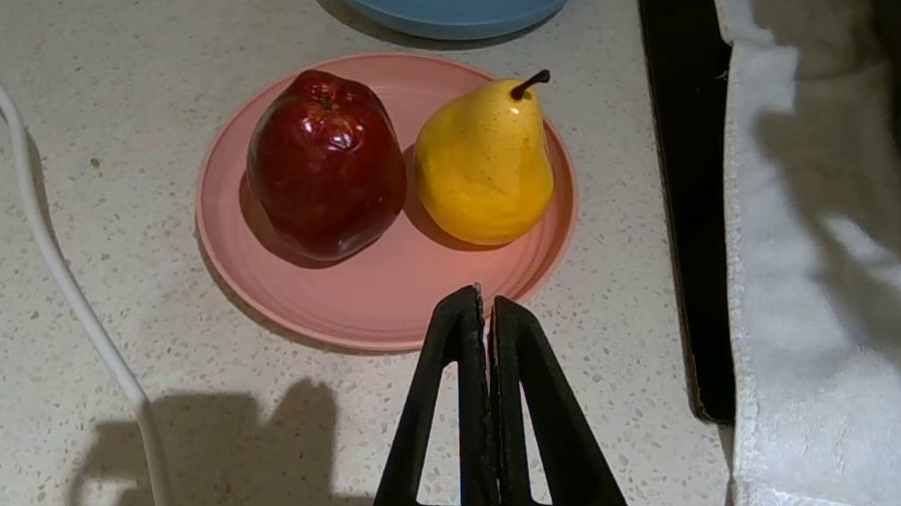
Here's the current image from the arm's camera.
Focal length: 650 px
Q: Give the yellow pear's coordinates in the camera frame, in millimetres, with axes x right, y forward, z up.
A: [30, 292, 82]
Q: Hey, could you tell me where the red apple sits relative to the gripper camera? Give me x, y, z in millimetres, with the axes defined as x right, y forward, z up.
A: [-39, 272, 80]
